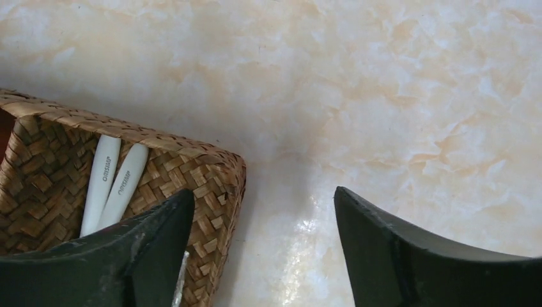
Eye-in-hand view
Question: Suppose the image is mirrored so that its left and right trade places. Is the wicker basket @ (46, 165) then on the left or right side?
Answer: right

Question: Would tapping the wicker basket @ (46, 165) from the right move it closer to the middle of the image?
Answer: no

